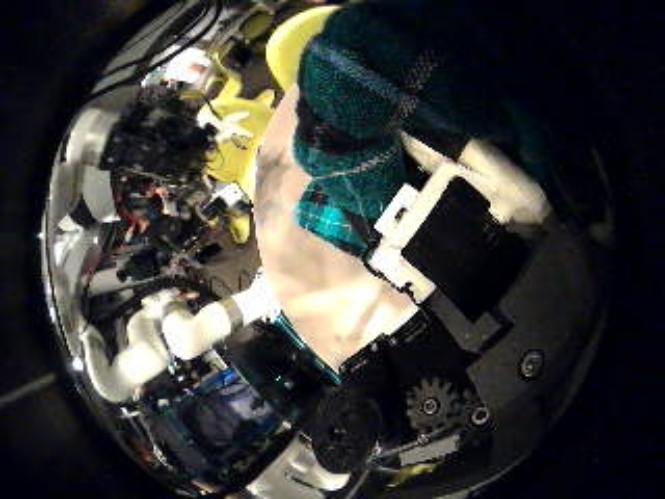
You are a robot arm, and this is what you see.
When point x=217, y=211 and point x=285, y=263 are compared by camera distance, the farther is point x=285, y=263.
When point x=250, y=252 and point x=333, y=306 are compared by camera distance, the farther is point x=250, y=252.
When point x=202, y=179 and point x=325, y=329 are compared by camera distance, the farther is point x=325, y=329.
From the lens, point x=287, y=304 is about 360 mm away.
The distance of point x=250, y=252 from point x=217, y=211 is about 1648 mm.
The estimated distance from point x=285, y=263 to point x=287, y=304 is 105 mm.
